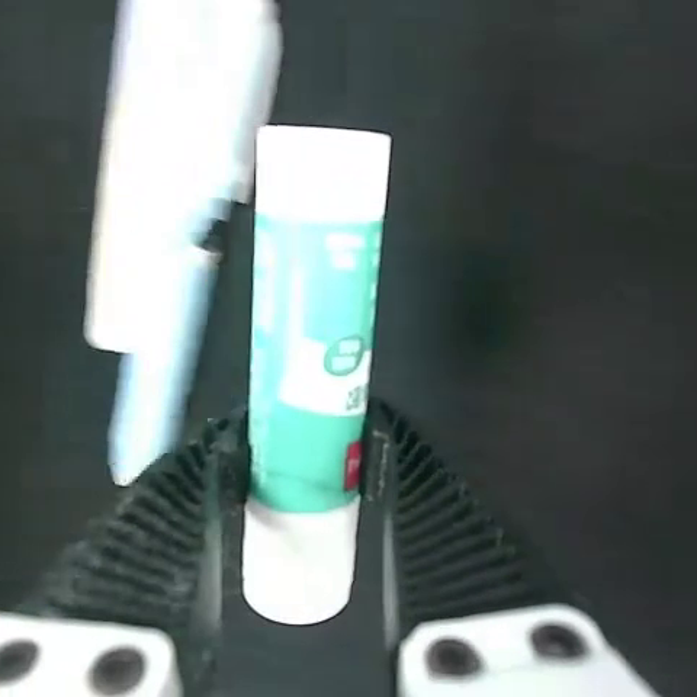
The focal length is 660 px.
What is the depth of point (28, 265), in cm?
18.2
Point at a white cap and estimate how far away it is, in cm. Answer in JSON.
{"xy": [296, 565], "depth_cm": 13.1}
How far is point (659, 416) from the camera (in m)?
0.19
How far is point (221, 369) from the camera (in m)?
0.19
